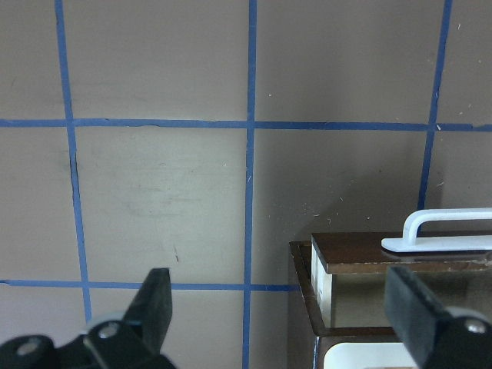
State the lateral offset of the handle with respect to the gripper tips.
Right by 5.5 inches.
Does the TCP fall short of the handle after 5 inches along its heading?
Yep.
